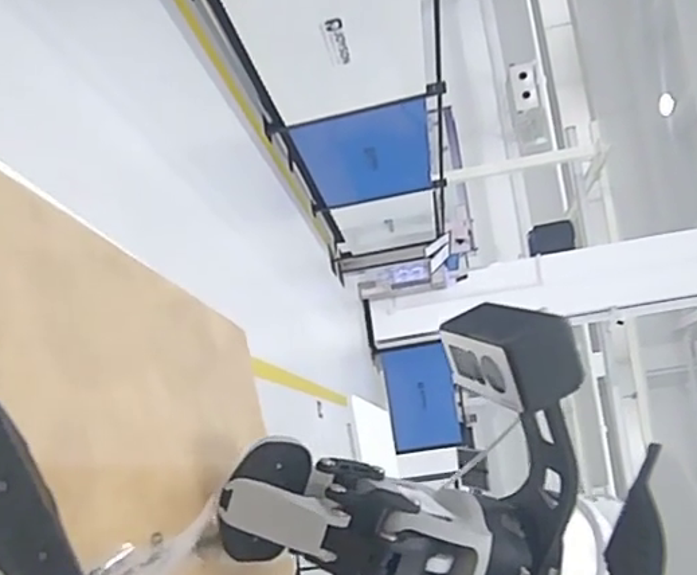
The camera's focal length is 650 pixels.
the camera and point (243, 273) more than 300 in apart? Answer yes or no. no
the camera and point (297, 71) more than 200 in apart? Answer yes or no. no
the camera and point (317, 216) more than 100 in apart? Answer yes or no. yes
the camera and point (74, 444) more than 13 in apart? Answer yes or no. no
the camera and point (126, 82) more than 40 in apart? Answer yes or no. yes
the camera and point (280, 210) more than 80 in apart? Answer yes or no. yes
